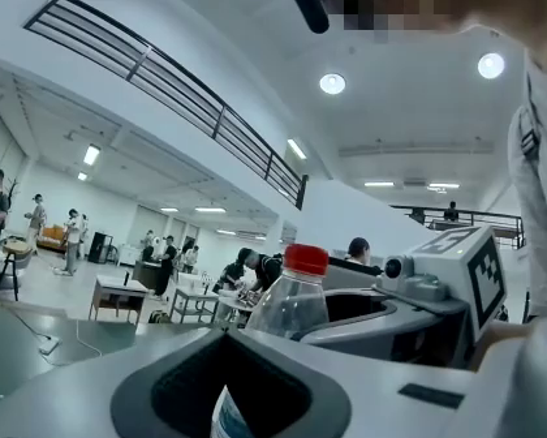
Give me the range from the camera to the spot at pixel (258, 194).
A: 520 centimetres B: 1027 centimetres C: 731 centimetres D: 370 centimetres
D
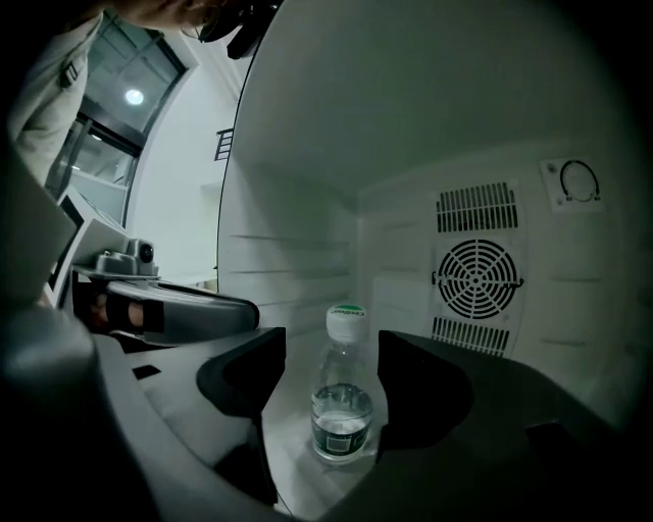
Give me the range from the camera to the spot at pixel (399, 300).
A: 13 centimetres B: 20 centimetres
B
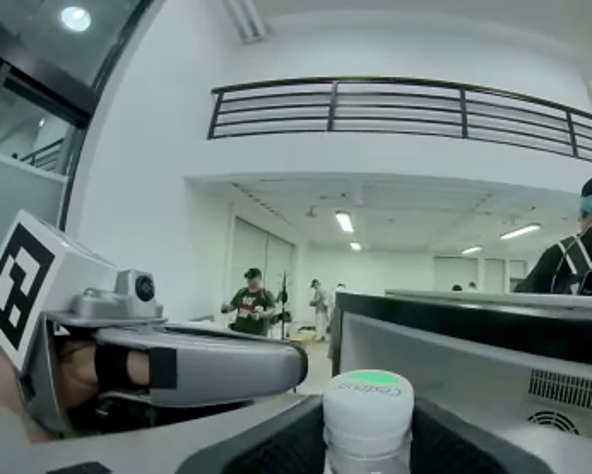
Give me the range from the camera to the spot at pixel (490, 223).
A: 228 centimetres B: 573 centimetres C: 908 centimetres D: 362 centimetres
D
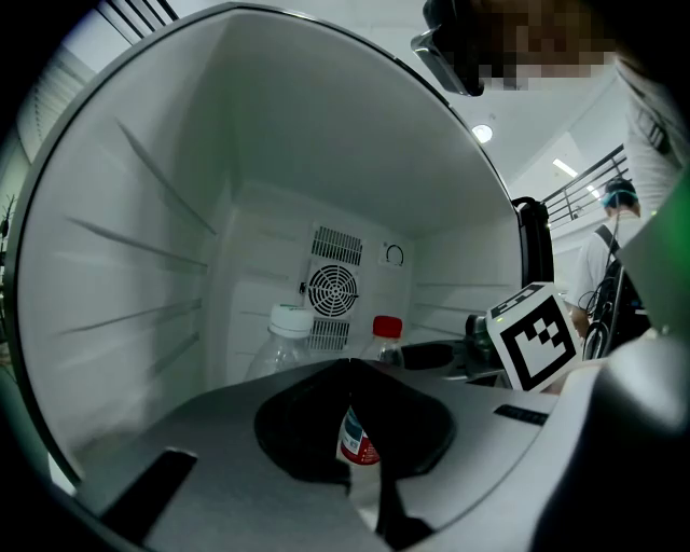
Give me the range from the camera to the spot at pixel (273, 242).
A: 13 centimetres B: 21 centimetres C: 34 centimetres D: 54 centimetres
B
